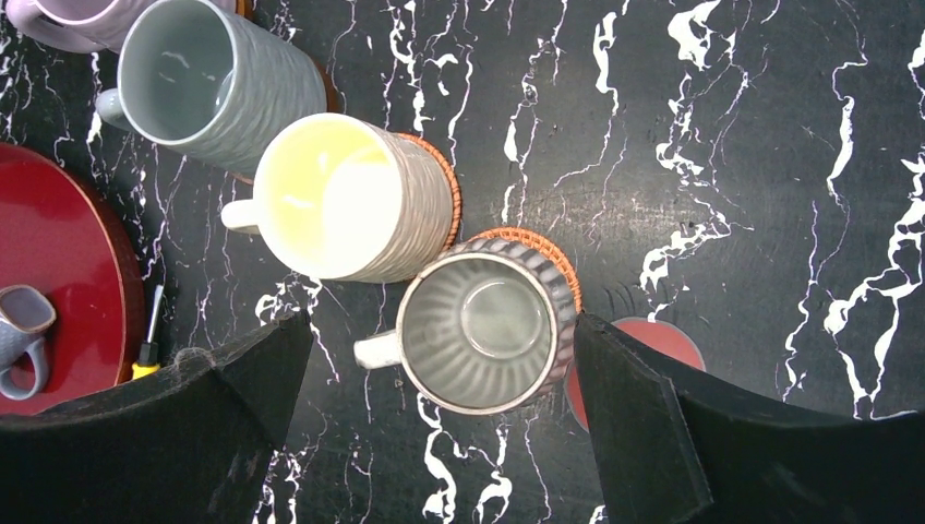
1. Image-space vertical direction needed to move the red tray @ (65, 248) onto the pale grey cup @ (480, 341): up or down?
Down.
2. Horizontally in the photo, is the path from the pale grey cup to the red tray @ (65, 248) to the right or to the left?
Left.
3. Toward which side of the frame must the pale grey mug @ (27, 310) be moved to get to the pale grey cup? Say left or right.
Right.
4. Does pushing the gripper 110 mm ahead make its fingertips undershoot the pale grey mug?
Yep.
